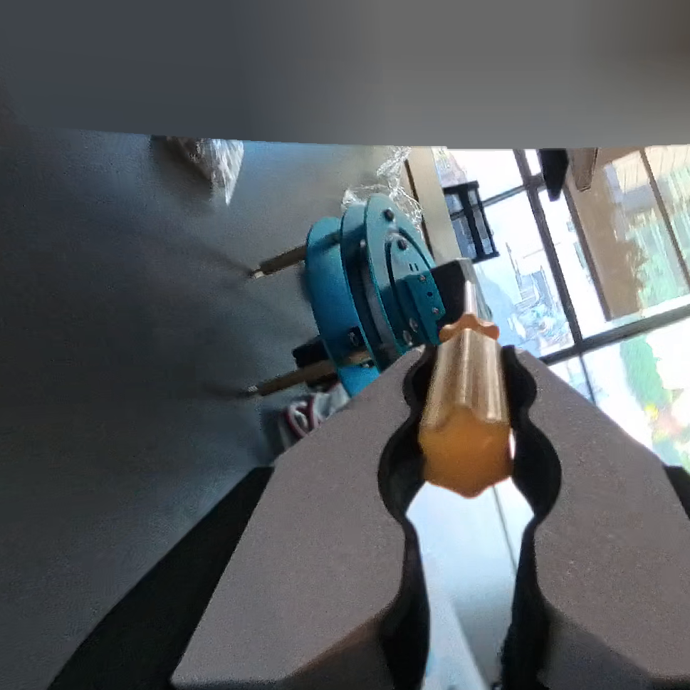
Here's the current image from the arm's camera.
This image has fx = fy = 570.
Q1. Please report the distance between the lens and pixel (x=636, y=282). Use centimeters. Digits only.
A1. 341.3

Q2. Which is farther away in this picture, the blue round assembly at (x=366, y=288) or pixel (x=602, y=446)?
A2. blue round assembly at (x=366, y=288)

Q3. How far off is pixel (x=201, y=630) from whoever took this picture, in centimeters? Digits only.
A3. 7.2

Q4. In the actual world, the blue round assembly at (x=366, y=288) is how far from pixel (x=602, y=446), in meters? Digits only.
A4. 0.168

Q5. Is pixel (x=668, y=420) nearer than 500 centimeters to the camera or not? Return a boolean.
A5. True

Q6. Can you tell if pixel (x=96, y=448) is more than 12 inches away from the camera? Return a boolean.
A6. False

